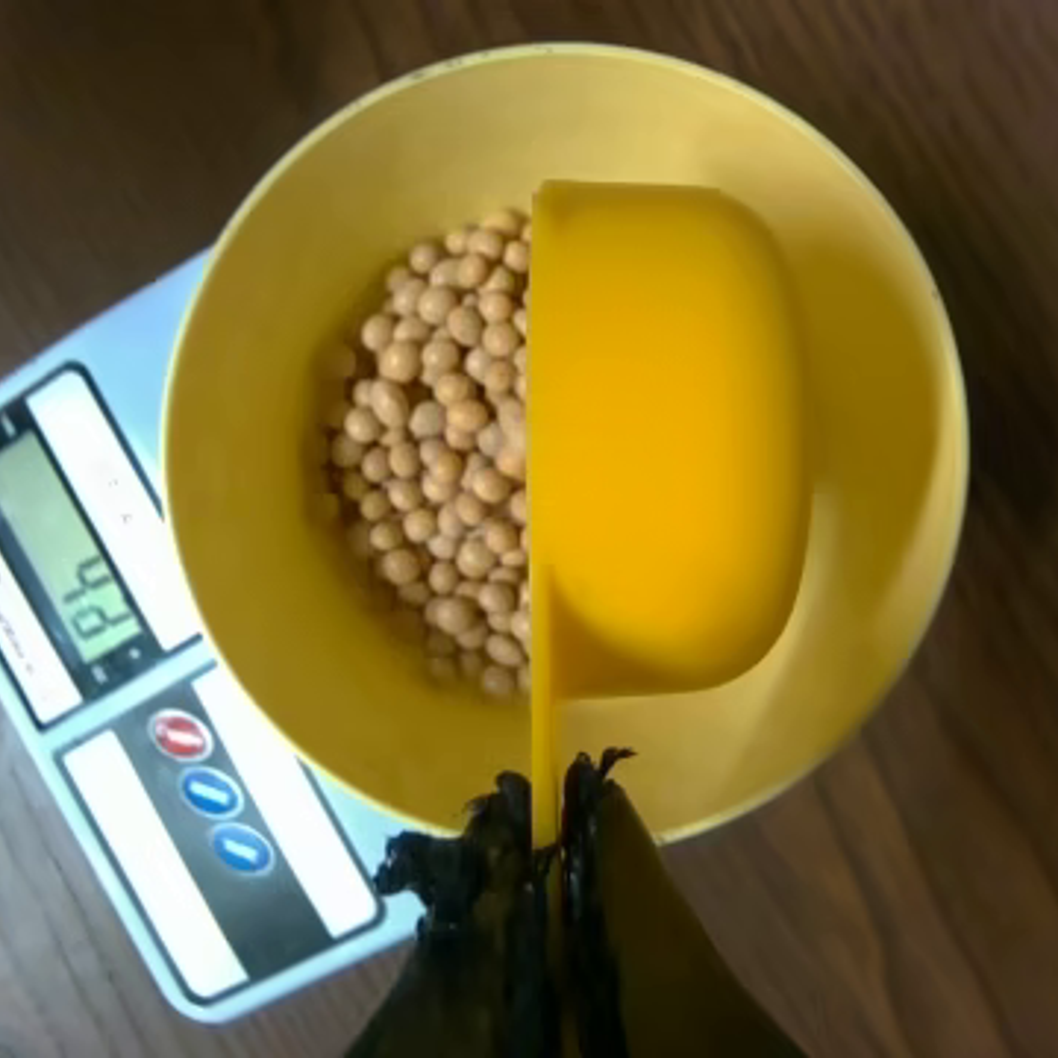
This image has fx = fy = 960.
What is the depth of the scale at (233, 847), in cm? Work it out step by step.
Real size ≈ 15.1 cm
Edge pixels: (38, 357), (326, 975)
Apparent size = √((326 - 38)² + (975 - 357)²) = 682 px
Depth = focal length × real size / apparent size = 960 × 15.1 / 682 = 21.3 cm
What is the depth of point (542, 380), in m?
0.10
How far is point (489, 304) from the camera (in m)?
0.17
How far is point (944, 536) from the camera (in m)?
0.14
